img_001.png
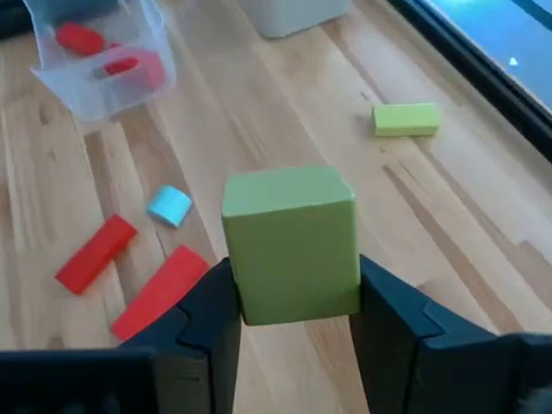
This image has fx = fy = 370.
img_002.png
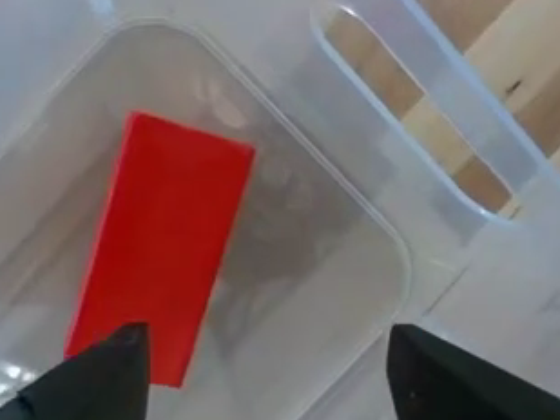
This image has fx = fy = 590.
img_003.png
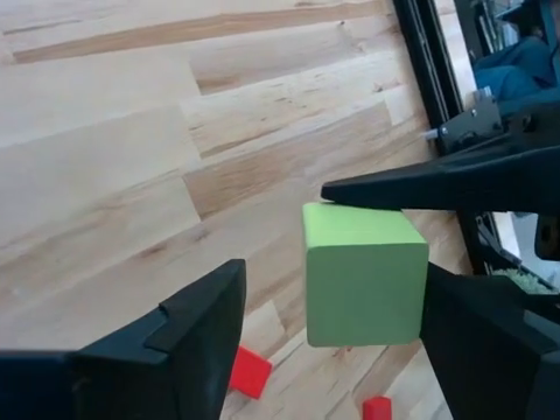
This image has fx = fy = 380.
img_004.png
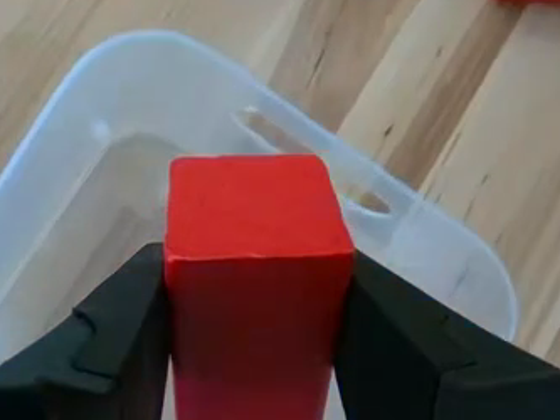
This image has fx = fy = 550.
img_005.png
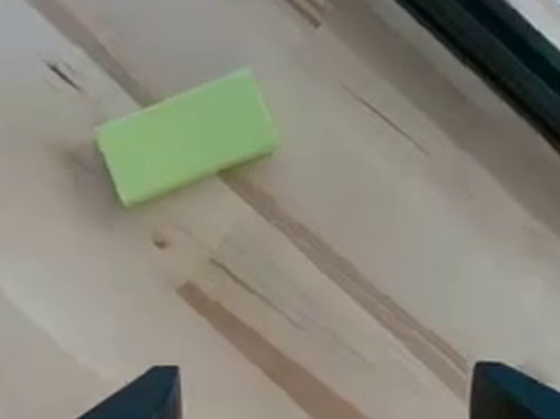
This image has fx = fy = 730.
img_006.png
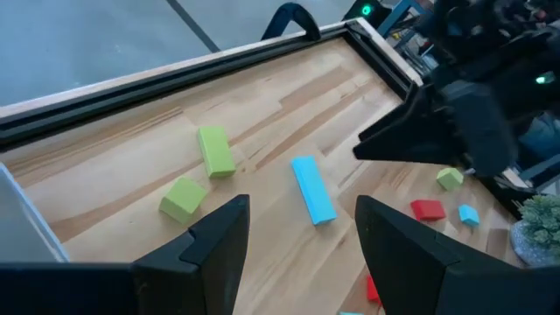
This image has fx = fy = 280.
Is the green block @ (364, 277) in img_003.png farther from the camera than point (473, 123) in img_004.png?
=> nope
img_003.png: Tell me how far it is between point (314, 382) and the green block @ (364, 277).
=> 286 mm
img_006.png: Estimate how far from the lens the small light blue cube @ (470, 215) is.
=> 504 mm
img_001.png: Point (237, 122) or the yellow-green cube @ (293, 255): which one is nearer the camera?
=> the yellow-green cube @ (293, 255)
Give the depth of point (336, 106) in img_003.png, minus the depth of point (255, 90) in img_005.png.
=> 117 mm
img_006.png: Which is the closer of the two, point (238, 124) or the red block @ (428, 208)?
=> point (238, 124)
